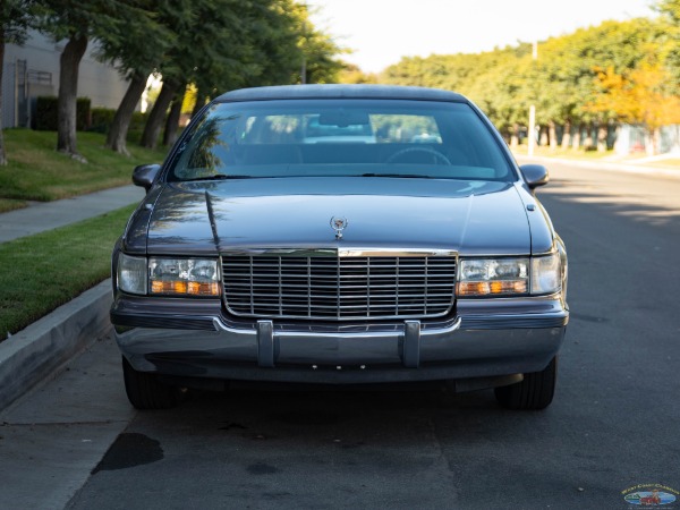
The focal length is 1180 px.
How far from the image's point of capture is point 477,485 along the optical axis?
180 inches

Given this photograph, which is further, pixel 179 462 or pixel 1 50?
pixel 1 50

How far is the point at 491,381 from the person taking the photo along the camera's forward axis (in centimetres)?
522

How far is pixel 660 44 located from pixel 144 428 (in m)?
36.9

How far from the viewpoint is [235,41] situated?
35.6 meters

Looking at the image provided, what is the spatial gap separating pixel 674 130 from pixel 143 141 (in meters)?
38.9

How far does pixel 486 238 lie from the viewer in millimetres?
5121

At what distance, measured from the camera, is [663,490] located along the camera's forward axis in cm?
454

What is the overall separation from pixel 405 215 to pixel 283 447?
115 centimetres

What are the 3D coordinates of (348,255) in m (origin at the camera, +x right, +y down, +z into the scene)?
(0.04, 0.00, 4.96)

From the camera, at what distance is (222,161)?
6.41m

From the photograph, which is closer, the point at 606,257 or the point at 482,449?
the point at 482,449

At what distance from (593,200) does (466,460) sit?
64.8 ft

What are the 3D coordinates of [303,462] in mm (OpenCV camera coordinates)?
(-153, 861, 4902)

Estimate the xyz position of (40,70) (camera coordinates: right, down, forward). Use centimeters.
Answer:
(-1107, -680, 4369)

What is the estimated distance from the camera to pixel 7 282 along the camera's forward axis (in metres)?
8.51

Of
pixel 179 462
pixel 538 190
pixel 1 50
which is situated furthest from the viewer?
pixel 538 190

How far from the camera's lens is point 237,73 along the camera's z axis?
3741 cm

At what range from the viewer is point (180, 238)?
17.0ft

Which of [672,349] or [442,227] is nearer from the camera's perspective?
[442,227]

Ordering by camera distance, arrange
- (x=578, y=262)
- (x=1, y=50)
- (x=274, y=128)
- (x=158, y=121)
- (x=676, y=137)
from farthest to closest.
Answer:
(x=676, y=137) > (x=158, y=121) > (x=1, y=50) > (x=578, y=262) > (x=274, y=128)

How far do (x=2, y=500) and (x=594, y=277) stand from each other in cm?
795

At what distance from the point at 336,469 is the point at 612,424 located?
60.5 inches
